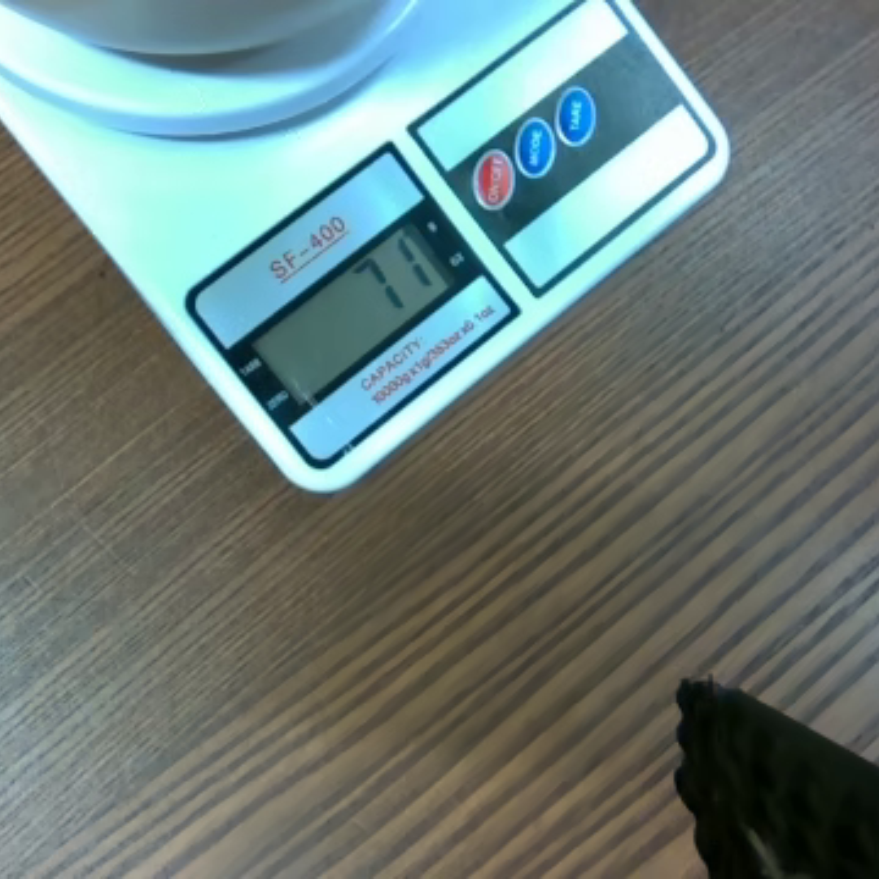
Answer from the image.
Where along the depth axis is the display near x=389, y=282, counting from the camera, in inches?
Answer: 7.9
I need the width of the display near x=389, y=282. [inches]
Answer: 0.8
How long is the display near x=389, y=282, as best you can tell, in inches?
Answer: 2.0
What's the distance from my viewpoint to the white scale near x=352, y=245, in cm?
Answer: 20.1
